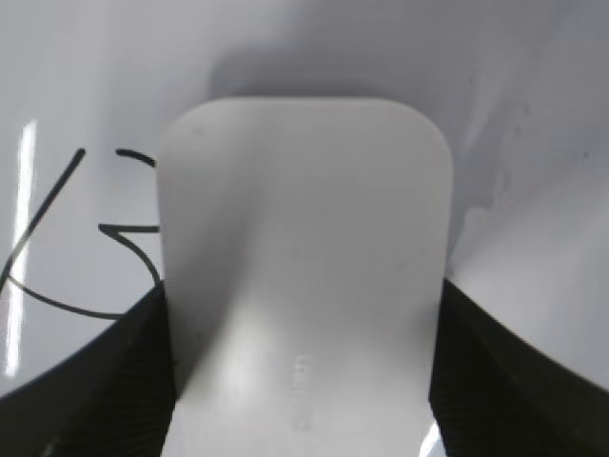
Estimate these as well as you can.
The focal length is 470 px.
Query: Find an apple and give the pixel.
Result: I can't answer that: there isn't an apple in the photo.
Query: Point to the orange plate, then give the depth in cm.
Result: This image doesn't seem to have an orange plate in it.
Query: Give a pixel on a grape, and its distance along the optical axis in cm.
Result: I can't tell, because I don't see any grape.
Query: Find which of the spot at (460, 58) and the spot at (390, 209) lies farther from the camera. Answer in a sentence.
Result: In terms of distance to the camera, between the spot at (460, 58) and the spot at (390, 209) the larger belongs to the spot at (460, 58).
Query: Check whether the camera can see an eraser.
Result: yes
